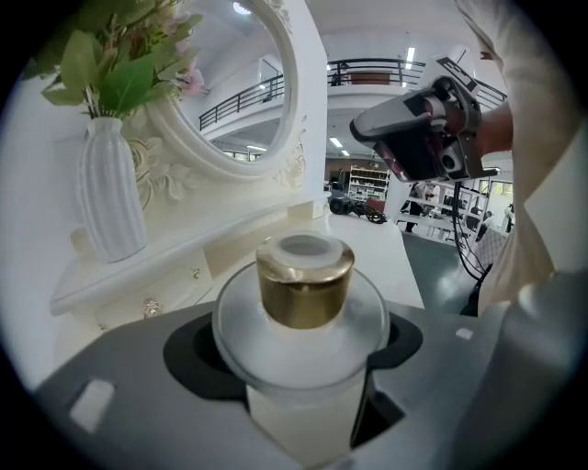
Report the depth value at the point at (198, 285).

152 millimeters

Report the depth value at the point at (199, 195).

230 millimeters

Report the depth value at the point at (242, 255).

265 millimeters

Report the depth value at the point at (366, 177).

5821 millimeters

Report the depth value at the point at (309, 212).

487 millimeters

